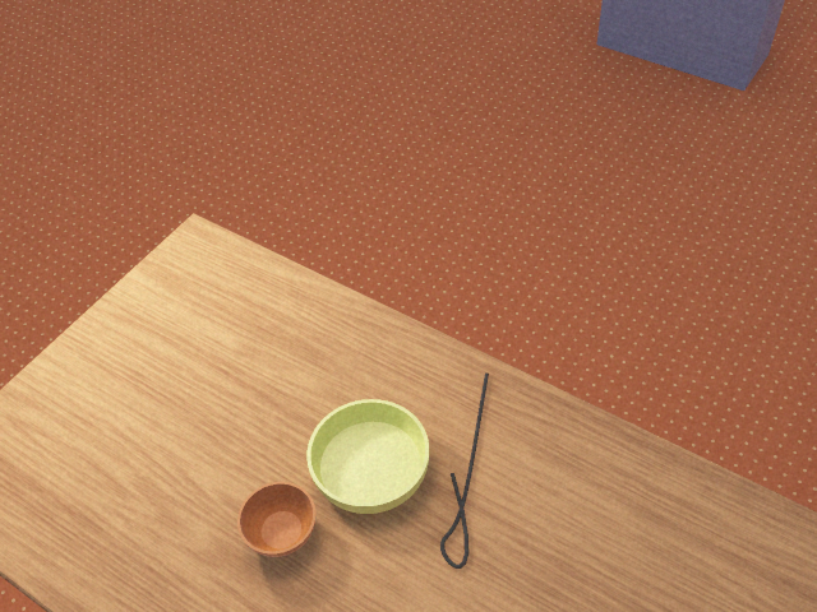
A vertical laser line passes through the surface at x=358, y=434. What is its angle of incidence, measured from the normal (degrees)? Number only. 0
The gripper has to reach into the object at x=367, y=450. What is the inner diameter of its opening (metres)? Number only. 0.130
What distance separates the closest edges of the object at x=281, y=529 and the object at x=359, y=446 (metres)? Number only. 0.013
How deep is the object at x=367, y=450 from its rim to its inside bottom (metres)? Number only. 0.031
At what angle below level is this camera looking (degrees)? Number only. 51
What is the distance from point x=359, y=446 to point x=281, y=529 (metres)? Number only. 0.132
